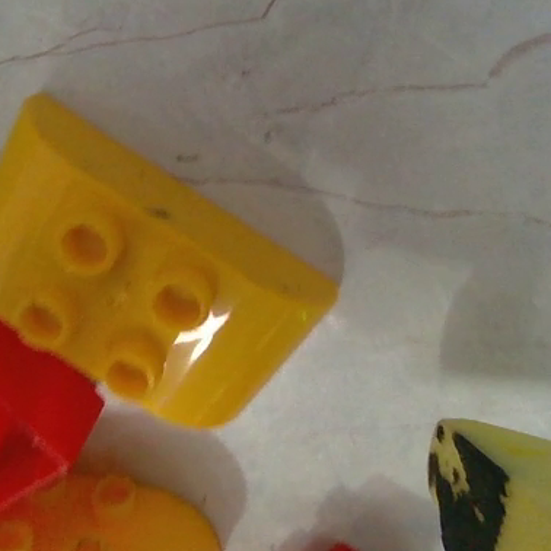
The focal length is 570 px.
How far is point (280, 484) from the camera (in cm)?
12.1
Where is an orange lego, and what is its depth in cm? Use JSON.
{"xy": [89, 528], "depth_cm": 11.6}
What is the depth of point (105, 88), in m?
0.097
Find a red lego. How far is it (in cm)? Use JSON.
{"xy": [31, 408], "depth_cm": 10.1}
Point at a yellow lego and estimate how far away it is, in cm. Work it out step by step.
Position in the image: (115, 268)
Edge pixels: (73, 365), (188, 189)
Size in the image = sqrt((188 - 73)**2 + (365 - 189)**2) = 210 px
True size ~ 3.5 cm
Depth = focal length * true size / size in the image = 570 * 3.5 / 210 = 9.5 cm
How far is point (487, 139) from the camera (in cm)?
8.8
